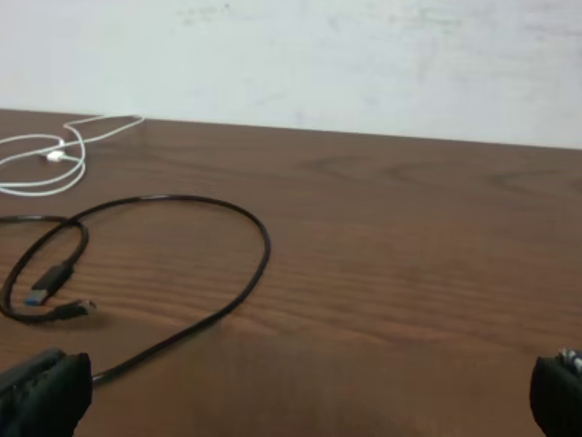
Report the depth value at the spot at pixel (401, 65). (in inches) about 22.1 in
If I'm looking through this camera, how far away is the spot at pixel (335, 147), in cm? about 57.4 cm
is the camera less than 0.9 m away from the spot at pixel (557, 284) yep
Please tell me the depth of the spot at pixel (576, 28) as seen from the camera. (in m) about 0.514 m
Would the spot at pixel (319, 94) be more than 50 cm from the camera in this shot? yep
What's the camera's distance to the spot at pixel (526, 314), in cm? about 34.1 cm
